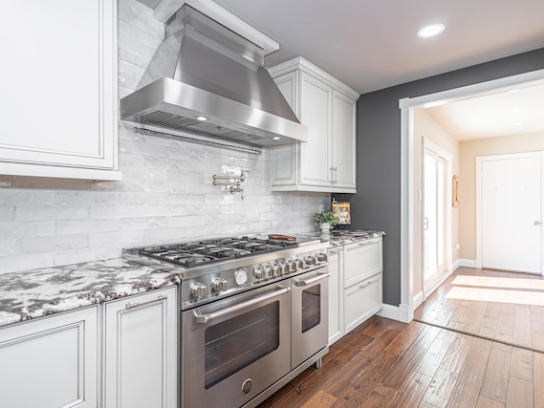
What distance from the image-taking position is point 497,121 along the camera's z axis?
15.9 feet

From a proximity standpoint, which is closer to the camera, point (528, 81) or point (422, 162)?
point (528, 81)

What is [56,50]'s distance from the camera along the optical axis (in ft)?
4.42

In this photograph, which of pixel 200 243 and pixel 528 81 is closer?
pixel 200 243

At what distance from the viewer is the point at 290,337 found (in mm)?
2104

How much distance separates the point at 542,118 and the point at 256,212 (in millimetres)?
4782

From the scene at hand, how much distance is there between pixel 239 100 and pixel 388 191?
2.16 meters

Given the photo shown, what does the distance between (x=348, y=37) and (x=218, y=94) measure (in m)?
1.22

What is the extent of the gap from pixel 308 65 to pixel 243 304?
217cm

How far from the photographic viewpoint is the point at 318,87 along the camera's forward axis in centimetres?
299

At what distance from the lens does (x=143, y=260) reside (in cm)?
172

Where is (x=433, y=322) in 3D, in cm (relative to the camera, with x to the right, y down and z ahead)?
(173, 127, 336)

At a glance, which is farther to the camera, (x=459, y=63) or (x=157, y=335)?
(x=459, y=63)

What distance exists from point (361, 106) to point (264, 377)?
9.99 feet

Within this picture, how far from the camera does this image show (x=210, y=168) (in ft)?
7.94

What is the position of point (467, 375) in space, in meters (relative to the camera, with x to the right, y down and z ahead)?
(1.46, 1.29, 2.35)

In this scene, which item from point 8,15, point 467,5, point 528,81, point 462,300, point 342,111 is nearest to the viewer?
point 8,15

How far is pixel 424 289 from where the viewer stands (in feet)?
13.2

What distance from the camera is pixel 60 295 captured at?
116cm

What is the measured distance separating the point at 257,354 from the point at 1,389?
4.01 ft

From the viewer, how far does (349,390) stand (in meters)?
2.14

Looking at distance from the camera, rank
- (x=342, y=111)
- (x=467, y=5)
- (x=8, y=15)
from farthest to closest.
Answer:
(x=342, y=111) → (x=467, y=5) → (x=8, y=15)

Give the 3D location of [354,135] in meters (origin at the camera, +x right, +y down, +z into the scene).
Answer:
(0.96, -0.81, 3.64)
